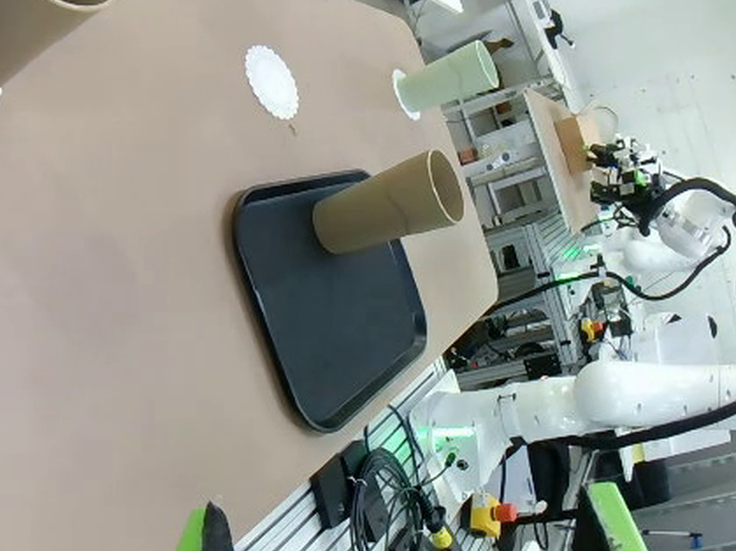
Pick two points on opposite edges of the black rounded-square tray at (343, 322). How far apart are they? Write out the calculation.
Physical size ≈ 26.5 cm
Opposite edges: (294, 181), (371, 397)
Apparent size = √((371 - 294)² + (397 - 181)²) = 229 px
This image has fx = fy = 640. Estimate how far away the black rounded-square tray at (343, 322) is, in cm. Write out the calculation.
Depth = focal length × physical size / apparent size = 640 × 26.5 / 229 = 74.1 cm
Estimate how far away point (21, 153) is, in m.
0.413
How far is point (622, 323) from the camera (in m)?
2.878
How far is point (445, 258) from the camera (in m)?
1.049
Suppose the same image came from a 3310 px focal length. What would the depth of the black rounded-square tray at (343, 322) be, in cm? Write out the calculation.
Depth = focal length × physical size / apparent size = 3310 × 26.5 / 229 = 383.0 cm
